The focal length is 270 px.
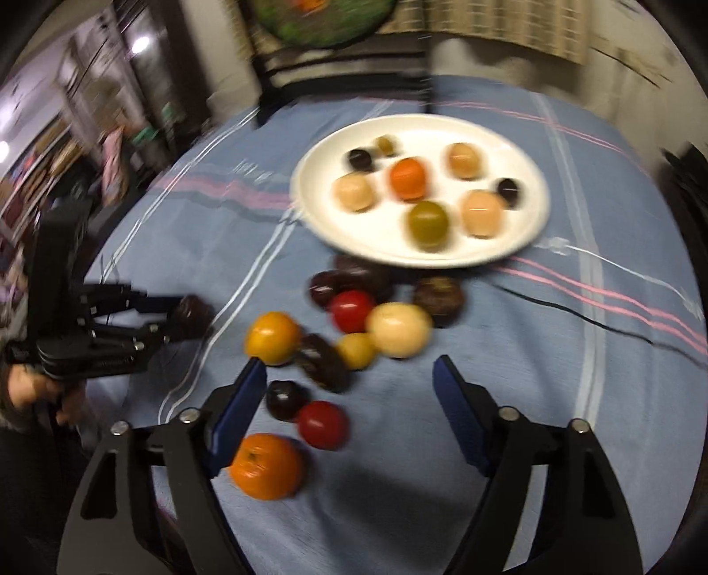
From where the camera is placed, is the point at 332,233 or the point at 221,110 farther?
the point at 221,110

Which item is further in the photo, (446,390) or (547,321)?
(547,321)

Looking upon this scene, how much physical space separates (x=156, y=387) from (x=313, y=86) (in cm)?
57.3

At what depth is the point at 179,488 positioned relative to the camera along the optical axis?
0.04 m

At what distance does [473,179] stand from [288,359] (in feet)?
0.84

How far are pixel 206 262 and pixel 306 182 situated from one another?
0.456 ft

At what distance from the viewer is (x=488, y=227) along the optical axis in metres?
0.20

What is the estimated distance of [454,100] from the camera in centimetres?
38.4

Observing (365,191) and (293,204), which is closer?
(365,191)

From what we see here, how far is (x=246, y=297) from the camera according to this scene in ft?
0.77

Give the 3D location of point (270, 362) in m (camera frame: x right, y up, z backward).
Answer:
(-0.057, -0.052, -0.181)

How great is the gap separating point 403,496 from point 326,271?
6.76 inches

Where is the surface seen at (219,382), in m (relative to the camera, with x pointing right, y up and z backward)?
(-0.106, -0.076, -0.192)

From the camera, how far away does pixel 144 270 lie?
28.8 centimetres

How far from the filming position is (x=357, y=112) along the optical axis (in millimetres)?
406

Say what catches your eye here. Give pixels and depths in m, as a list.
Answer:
- orange (265, 464): 0.125 m
- red tomato (322, 424): 0.146 m

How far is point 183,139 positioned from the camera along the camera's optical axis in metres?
1.29

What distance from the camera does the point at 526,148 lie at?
0.27 m
